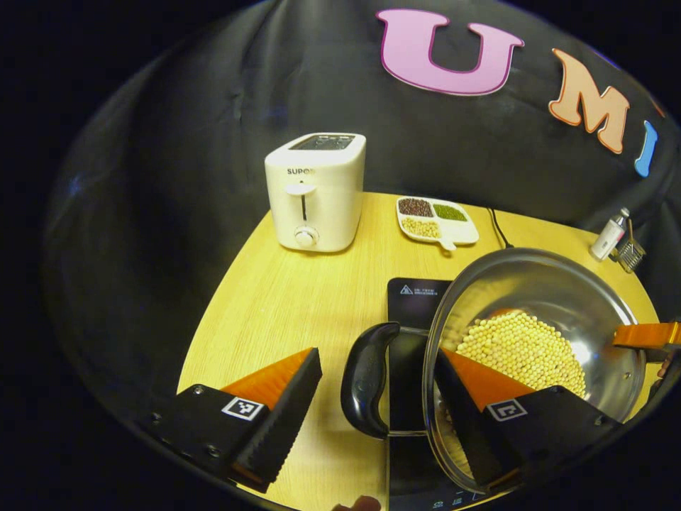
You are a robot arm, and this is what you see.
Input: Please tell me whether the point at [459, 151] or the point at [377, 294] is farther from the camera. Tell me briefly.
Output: Probably the point at [459, 151].
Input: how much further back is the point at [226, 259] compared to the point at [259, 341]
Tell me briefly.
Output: The point at [226, 259] is farther by 33.3 cm.
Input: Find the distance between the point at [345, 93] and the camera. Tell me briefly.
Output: Around 34.1 cm.
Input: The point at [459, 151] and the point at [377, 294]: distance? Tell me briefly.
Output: About 38.0 cm apart.
